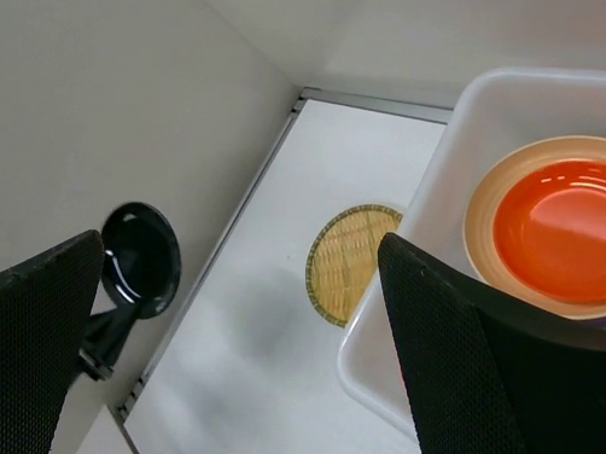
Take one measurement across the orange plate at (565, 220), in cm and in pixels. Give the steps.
Actual size ≈ 14.7 cm
Opposite edges: (563, 162), (563, 298)
Size in pixels = 298 − 162 = 136 px
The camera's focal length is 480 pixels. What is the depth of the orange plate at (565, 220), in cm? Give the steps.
Distance from the camera = focal length × actual size / size in pixels = 480 × 14.7 / 136 = 51.9 cm
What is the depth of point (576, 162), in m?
0.503
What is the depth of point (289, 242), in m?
0.787
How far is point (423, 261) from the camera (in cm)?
11.2
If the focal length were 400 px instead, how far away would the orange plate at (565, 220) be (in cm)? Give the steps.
Distance from the camera = focal length × actual size / size in pixels = 400 × 14.7 / 136 = 43.2 cm
